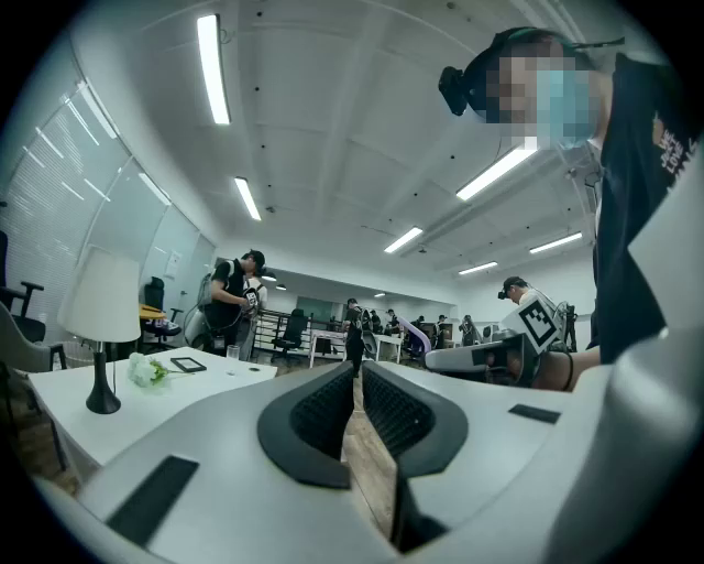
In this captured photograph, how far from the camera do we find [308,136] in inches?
85.44

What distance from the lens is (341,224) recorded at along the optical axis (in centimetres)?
459.9

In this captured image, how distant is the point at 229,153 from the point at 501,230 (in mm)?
6117

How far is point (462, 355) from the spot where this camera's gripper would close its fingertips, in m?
0.144

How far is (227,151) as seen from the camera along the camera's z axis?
214.5 centimetres

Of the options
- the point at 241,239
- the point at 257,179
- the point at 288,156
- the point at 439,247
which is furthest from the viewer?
the point at 439,247

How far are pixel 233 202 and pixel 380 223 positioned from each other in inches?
153.76

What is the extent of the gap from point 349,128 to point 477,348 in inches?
119.07

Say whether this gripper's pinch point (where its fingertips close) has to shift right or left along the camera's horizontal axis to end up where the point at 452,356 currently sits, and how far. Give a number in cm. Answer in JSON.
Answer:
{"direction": "right", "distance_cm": 11.4}

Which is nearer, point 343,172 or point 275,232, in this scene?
point 343,172

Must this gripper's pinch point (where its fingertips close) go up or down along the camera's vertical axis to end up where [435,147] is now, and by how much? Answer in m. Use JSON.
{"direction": "up", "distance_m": 2.141}

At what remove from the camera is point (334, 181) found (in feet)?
10.364

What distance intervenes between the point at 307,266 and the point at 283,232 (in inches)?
47.81

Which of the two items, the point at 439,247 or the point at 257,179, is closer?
the point at 257,179

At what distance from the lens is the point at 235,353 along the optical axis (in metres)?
0.657

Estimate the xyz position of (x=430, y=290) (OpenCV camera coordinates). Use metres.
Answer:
(2.812, 0.376, 5.689)

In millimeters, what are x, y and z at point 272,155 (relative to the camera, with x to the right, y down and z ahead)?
(-1539, -2362, 2532)

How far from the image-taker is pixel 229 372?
0.617 metres

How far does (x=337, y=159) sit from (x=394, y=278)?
12.480ft

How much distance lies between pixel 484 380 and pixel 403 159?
10.588 feet

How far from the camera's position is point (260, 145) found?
7.520 feet

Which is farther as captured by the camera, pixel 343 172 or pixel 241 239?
pixel 241 239

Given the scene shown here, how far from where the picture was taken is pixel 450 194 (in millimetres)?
2841

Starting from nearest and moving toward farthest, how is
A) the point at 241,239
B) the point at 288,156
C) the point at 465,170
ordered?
the point at 465,170, the point at 288,156, the point at 241,239

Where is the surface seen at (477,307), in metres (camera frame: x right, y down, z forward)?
(4.411, 0.991, 5.017)

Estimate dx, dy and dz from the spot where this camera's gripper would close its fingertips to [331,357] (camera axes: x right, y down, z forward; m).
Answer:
(-0.637, 2.211, 4.441)

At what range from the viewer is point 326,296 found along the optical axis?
6602 millimetres
